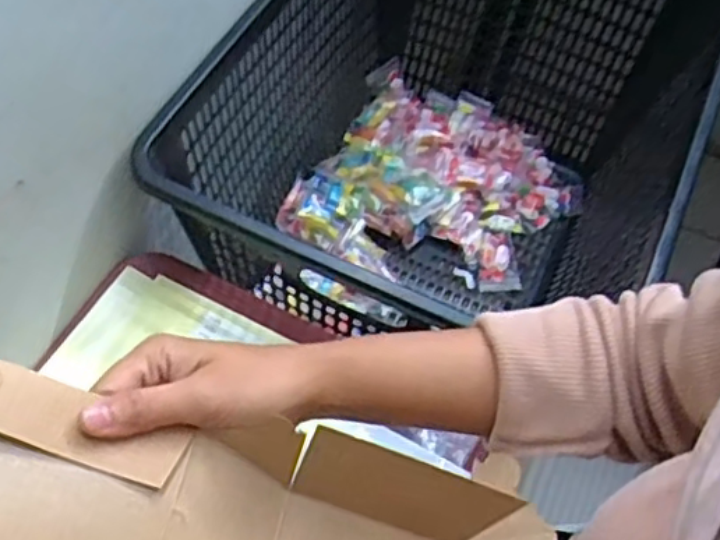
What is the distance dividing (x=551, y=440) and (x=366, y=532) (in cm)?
10.3

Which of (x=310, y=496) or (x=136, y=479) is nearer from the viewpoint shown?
(x=136, y=479)

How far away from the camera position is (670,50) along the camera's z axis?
1030mm

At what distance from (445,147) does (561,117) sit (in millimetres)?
169

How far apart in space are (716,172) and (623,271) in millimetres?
809

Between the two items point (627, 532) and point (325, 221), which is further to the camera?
point (325, 221)

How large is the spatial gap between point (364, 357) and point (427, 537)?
93 mm

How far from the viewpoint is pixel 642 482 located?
305 mm

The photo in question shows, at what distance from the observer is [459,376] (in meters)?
0.40

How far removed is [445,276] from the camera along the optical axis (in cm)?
101.2

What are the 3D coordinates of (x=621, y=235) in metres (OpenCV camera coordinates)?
(0.344, -0.045, 1.079)

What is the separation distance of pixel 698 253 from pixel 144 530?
1545 mm

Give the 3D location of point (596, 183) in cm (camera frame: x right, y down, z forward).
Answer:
(33.0, -12.0, 114.3)

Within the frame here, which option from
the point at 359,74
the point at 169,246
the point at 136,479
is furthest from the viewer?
the point at 359,74

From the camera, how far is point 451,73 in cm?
112.0

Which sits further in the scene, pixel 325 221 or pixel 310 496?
pixel 325 221

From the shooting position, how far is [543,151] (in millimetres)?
1124

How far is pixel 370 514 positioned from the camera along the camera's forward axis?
0.38m

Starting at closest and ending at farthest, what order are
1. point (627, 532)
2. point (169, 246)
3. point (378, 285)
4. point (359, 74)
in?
1. point (627, 532)
2. point (378, 285)
3. point (169, 246)
4. point (359, 74)

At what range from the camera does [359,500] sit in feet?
1.23

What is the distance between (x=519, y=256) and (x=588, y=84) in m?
0.25

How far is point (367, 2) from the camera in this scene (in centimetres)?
102.8

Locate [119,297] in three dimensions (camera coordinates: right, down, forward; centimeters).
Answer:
(-22.1, 2.6, 72.9)
